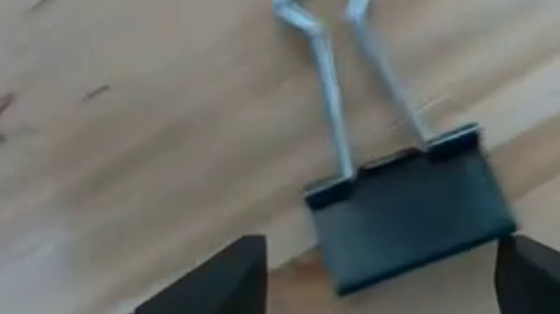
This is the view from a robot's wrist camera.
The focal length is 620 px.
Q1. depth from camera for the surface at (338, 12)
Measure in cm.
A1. approximately 11.5cm

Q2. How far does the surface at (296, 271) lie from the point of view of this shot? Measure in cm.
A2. approximately 12.5cm

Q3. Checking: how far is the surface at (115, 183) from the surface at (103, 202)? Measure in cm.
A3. approximately 0.5cm

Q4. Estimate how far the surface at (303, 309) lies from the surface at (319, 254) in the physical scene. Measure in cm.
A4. approximately 1.2cm

